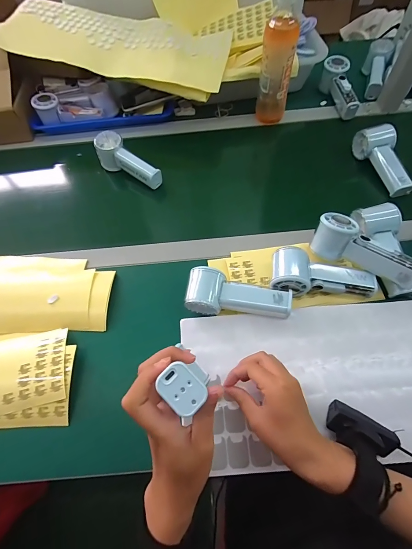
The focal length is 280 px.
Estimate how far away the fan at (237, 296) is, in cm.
41.3
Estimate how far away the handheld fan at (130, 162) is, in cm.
55.9
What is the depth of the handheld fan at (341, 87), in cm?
64.6
